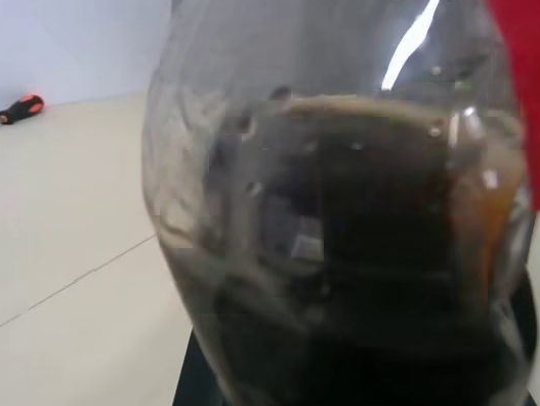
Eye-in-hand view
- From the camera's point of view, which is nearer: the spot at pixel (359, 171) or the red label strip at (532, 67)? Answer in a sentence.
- Weighing the spot at pixel (359, 171) against the red label strip at (532, 67) for camera distance, the nearer is the spot at pixel (359, 171).
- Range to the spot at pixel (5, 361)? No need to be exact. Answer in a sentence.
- From the look of it, the spot at pixel (5, 361) is 9 in from the camera.
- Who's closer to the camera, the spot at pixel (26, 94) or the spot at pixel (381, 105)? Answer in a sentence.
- Between the spot at pixel (26, 94) and the spot at pixel (381, 105), the one that comes first in depth is the spot at pixel (381, 105).
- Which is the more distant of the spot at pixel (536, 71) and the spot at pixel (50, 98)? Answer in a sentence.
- Between the spot at pixel (536, 71) and the spot at pixel (50, 98), the one lying at greater depth is the spot at pixel (50, 98).
